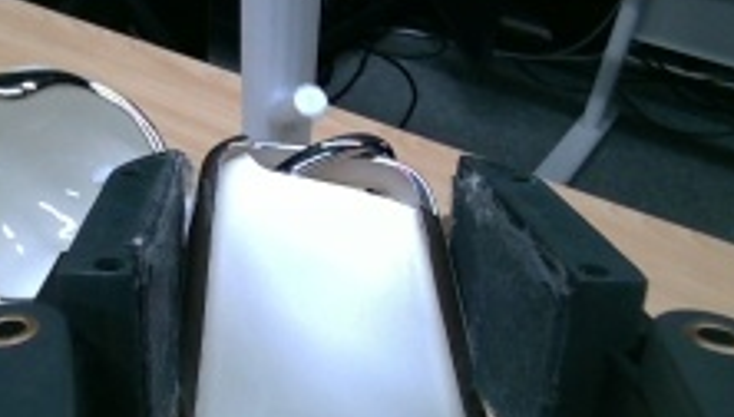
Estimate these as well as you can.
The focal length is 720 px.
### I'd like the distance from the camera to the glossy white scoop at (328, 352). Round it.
8cm

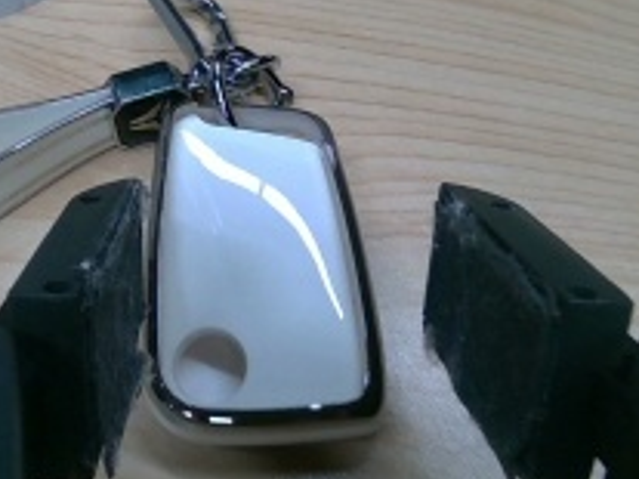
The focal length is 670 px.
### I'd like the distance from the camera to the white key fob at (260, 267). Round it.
12cm

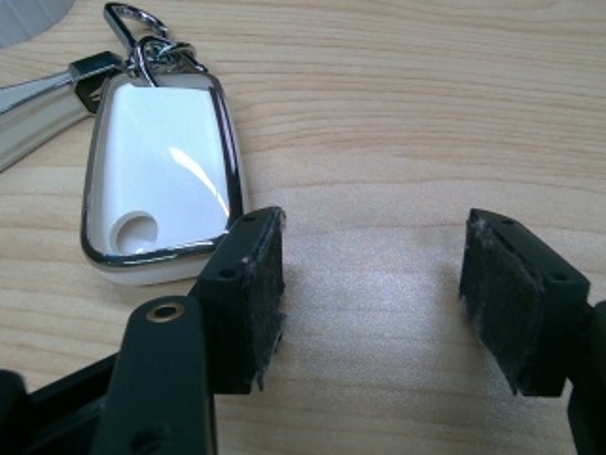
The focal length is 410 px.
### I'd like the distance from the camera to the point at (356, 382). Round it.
10cm

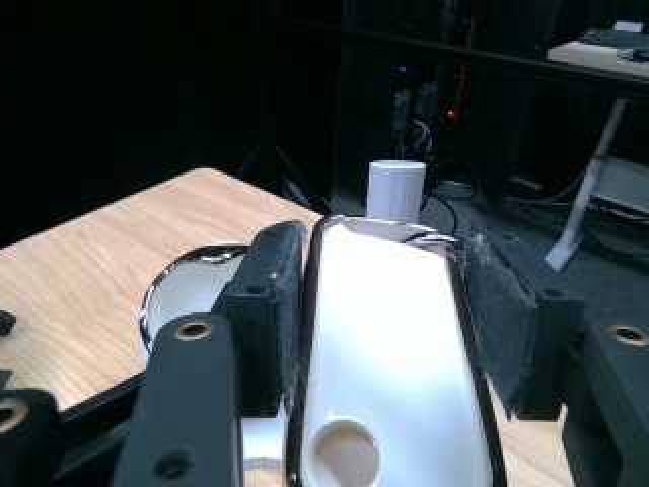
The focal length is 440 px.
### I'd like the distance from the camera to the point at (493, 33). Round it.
160cm

